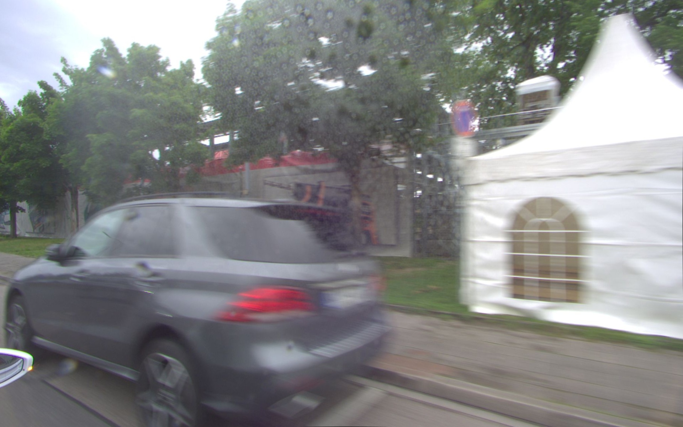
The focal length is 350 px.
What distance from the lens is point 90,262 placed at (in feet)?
9.91

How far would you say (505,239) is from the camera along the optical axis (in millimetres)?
5208

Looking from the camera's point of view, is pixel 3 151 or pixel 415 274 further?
pixel 3 151

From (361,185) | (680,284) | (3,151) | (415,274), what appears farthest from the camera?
(3,151)

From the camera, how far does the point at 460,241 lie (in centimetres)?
1276

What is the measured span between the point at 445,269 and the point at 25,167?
21221 mm

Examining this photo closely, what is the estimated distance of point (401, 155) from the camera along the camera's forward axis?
37.5 feet

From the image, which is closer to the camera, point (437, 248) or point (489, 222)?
point (489, 222)

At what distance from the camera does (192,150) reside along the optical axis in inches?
495

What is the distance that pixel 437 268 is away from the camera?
961 centimetres

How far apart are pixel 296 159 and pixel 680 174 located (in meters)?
11.4

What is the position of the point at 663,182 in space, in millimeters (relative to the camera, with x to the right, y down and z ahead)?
(3886, -441, 4216)

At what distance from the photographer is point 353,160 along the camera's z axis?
27.8ft

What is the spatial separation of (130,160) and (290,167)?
5940 mm

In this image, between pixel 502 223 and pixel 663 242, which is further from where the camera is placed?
pixel 502 223

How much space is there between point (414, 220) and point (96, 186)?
1173 centimetres

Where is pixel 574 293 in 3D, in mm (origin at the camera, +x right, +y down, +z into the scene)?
(3798, 1152, 5710)

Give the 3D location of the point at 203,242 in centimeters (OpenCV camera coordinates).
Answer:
(-98, 15, 246)

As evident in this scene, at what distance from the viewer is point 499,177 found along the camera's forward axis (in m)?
5.22

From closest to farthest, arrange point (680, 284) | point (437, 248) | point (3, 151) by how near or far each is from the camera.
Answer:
1. point (680, 284)
2. point (437, 248)
3. point (3, 151)

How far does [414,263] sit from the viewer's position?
1032 centimetres

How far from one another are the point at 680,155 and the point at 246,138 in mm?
7871

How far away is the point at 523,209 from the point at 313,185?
9.33 metres
